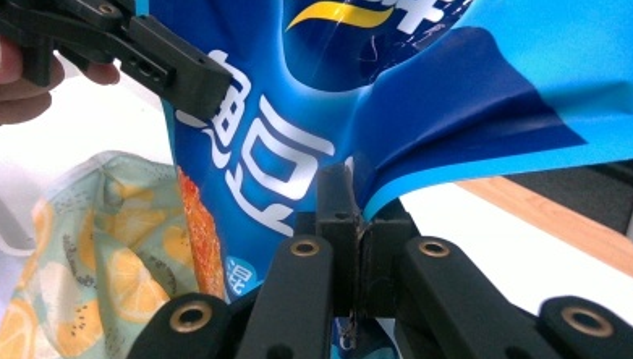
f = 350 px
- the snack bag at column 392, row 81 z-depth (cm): 9.1
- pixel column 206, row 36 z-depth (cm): 13.8
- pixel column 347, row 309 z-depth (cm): 8.0
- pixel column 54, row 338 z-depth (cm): 15.6
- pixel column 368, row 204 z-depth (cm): 8.7
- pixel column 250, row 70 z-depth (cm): 11.6
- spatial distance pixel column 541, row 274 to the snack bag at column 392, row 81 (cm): 31.0
